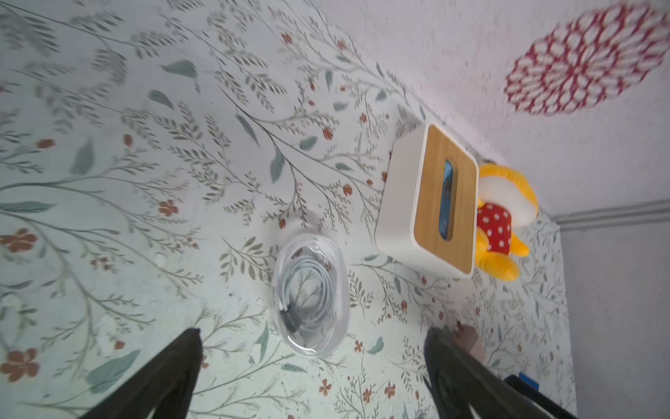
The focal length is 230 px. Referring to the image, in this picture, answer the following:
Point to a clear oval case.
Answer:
(327, 254)

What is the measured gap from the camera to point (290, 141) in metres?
0.271

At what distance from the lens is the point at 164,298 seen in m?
0.190

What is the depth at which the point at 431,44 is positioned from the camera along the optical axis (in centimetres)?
37.3

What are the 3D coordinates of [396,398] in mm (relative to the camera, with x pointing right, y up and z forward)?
(91, -208, 273)

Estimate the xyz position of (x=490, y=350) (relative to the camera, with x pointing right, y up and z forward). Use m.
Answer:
(0.271, -0.211, 0.368)

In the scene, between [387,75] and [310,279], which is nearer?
[310,279]

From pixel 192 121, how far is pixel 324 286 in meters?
0.205

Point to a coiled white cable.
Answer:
(309, 286)

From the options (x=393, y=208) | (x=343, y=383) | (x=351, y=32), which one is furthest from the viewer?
(x=351, y=32)

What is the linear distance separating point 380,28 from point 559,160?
1.531 ft

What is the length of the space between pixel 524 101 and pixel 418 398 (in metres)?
0.478

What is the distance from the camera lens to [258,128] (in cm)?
25.6

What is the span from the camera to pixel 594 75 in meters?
0.351

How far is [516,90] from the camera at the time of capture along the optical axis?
1.308 feet

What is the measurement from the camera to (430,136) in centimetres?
31.3

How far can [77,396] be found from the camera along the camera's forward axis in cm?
15.8

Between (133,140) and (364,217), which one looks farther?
(364,217)

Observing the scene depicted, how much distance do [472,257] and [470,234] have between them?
0.030 m
